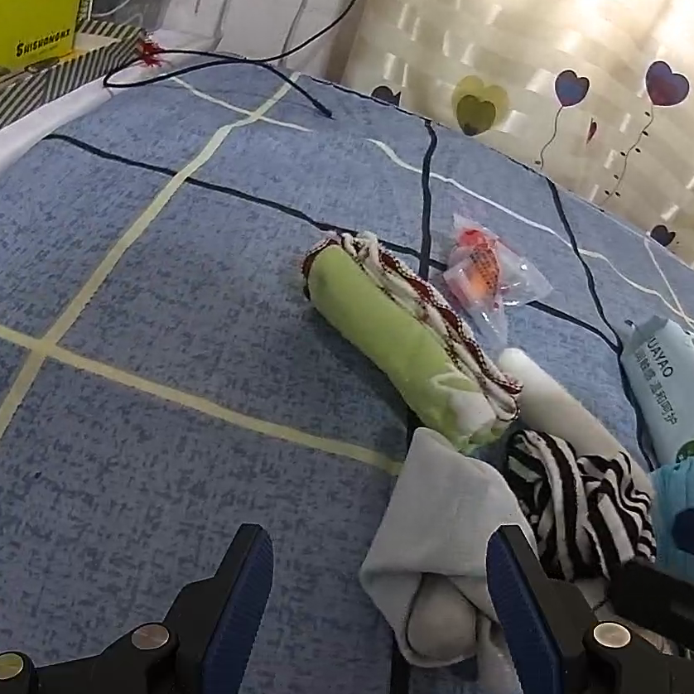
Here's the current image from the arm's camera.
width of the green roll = 41 mm
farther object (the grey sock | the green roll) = The green roll
